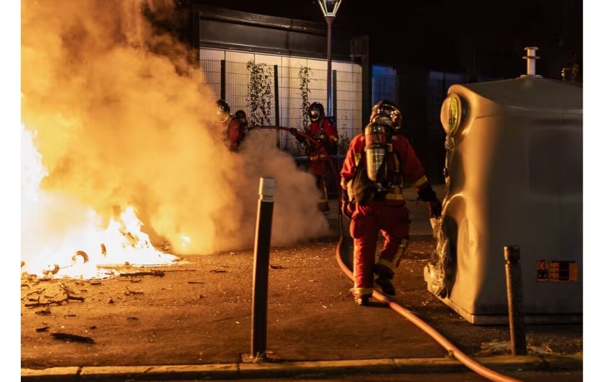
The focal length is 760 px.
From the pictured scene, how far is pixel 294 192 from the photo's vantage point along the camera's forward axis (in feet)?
34.9

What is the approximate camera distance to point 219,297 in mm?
7207

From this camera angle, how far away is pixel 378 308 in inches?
266

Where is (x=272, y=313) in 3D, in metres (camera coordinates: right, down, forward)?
(-0.20, 1.07, 6.63)

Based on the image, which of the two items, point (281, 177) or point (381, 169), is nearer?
point (381, 169)

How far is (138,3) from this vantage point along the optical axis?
42.4ft

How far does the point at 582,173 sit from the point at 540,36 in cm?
2061

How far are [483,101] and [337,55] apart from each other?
536 inches

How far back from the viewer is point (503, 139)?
5930 mm

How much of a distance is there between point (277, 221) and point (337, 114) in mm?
9064

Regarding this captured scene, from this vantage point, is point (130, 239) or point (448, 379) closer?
point (448, 379)

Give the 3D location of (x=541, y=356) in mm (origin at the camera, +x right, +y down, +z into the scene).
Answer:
(1729, 1161, 5328)

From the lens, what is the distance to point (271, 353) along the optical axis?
5496 mm

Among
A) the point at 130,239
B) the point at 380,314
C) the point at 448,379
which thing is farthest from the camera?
the point at 130,239

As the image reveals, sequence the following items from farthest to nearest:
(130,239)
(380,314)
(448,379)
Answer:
(130,239) → (380,314) → (448,379)

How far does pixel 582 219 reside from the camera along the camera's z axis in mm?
5918

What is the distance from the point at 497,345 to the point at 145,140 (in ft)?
19.8

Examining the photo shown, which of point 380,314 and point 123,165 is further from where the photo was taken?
point 123,165

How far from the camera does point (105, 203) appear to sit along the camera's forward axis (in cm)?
908

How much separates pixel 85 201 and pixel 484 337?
16.8 feet

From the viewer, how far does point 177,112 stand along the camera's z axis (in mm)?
10438

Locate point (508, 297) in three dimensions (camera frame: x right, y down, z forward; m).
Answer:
(1.51, 0.75, 5.37)

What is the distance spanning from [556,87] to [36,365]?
177 inches
